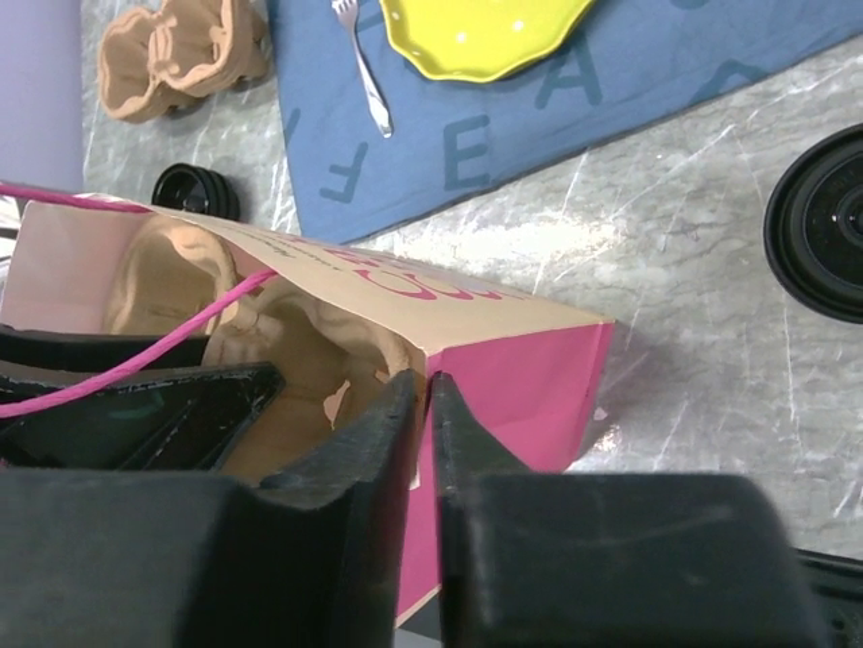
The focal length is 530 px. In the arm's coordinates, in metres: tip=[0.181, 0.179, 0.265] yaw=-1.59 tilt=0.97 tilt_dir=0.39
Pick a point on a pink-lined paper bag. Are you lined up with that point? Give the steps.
Pink-lined paper bag: at (522, 354)
Spot straight below the gripper: (498, 370)
Gap right in the picture ≈ 0.007 m
Gap up in the picture ≈ 0.006 m
Picture right, in the arm's axes = (cos(yaw), sin(yaw)) = (cos(-1.59), sin(-1.59)) = (-0.019, -1.000)
Picture up, in the arm's axes = (-sin(yaw), cos(yaw)) = (1.000, -0.019)
Move = gap right × picture right + gap up × picture up = 0.007 × (-0.019, -1.000) + 0.006 × (1.000, -0.019) = (0.006, -0.007) m
Goal = tip + move = (0.181, 0.179) + (0.006, -0.007) = (0.187, 0.172) m
Distance to move = √(0.006² + (-0.007)²) = 0.009 m
Lined up (within 0.02 m)? 0.009 < 0.02, so yes
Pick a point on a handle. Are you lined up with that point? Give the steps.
Handle: at (379, 108)
Spot straight below the gripper: (498, 370)
Gap right in the picture ≈ -0.204 m
Gap up in the picture ≈ 0.199 m
Picture right, in the arm's axes = (cos(yaw), sin(yaw)) = (cos(-1.59), sin(-1.59)) = (-0.019, -1.000)
Picture up, in the arm's axes = (-sin(yaw), cos(yaw)) = (1.000, -0.019)
Move = gap right × picture right + gap up × picture up = -0.204 × (-0.019, -1.000) + 0.199 × (1.000, -0.019) = (0.203, 0.200) m
Goal = tip + move = (0.181, 0.179) + (0.203, 0.200) = (0.384, 0.379) m
Distance to move = √(0.203² + 0.200²) = 0.285 m
Lined up (within 0.02 m)? 0.285 ≥ 0.02, so no
